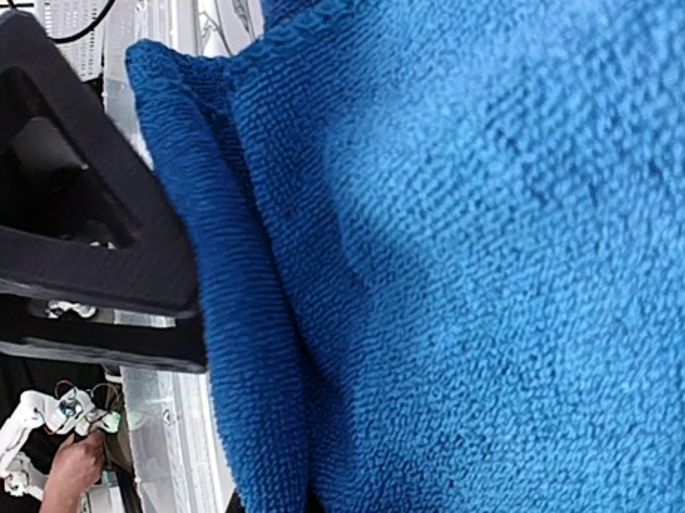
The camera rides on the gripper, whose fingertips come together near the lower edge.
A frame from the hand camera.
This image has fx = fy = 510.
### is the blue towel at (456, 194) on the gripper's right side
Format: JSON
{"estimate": true}

